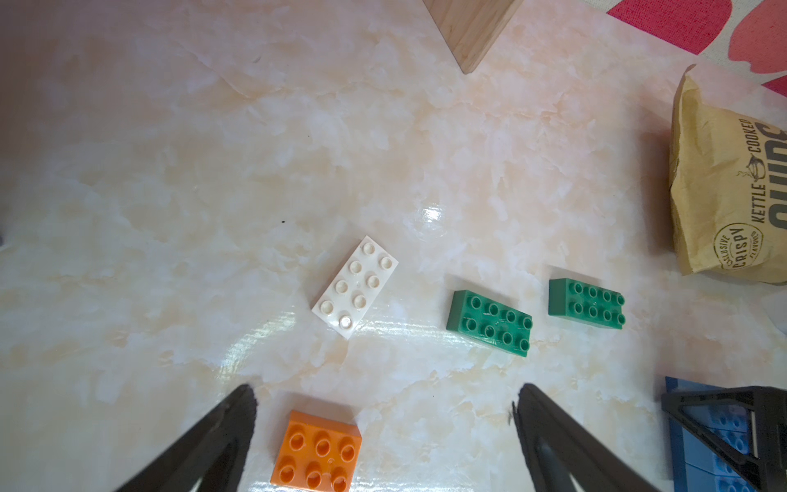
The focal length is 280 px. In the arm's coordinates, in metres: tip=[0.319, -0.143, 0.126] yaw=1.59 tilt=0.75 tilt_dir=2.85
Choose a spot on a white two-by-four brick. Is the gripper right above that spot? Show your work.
White two-by-four brick: pixel (345, 301)
Spot straight below the gripper: (346, 352)
Offset right in the picture ≈ -0.004 m
Offset up in the picture ≈ 0.033 m
Picture right, in the arm's axes = (cos(yaw), sin(yaw)) = (cos(1.59), sin(1.59)) = (-0.019, 1.000)
Picture up, in the arm's axes = (-sin(yaw), cos(yaw)) = (-1.000, -0.019)
Move = offset right × picture right + offset up × picture up = -0.004 × (-0.019, 1.000) + 0.033 × (-1.000, -0.019) = (-0.033, -0.005) m
New position = tip + move = (0.319, -0.143) + (-0.033, -0.005) = (0.286, -0.148) m
Distance to move = √((-0.033)² + (-0.005)²) = 0.033 m
Lined up (within 0.02 m)? 0.033 ≥ 0.02, so no
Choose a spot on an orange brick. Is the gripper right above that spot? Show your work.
Orange brick: pixel (321, 446)
Spot straight below the gripper: (346, 352)
Offset right in the picture ≈ -0.016 m
Offset up in the picture ≈ -0.050 m
Picture right, in the arm's axes = (cos(yaw), sin(yaw)) = (cos(1.59), sin(1.59)) = (-0.019, 1.000)
Picture up, in the arm's axes = (-sin(yaw), cos(yaw)) = (-1.000, -0.019)
Move = offset right × picture right + offset up × picture up = -0.016 × (-0.019, 1.000) + (-0.050) × (-1.000, -0.019) = (0.050, -0.015) m
New position = tip + move = (0.319, -0.143) + (0.050, -0.015) = (0.369, -0.158) m
Distance to move = √(0.050² + (-0.015)²) = 0.052 m
Lined up (within 0.02 m)? 0.052 ≥ 0.02, so no
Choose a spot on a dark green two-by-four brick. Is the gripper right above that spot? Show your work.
Dark green two-by-four brick: pixel (482, 318)
Spot straight below the gripper: (346, 352)
Offset right in the picture ≈ 0.103 m
Offset up in the picture ≈ 0.021 m
Picture right, in the arm's axes = (cos(yaw), sin(yaw)) = (cos(1.59), sin(1.59)) = (-0.019, 1.000)
Picture up, in the arm's axes = (-sin(yaw), cos(yaw)) = (-1.000, -0.019)
Move = offset right × picture right + offset up × picture up = 0.103 × (-0.019, 1.000) + 0.021 × (-1.000, -0.019) = (-0.023, 0.103) m
New position = tip + move = (0.319, -0.143) + (-0.023, 0.103) = (0.296, -0.040) m
Distance to move = √((-0.023)² + 0.103²) = 0.106 m
Lined up (within 0.02 m)? 0.106 ≥ 0.02, so no
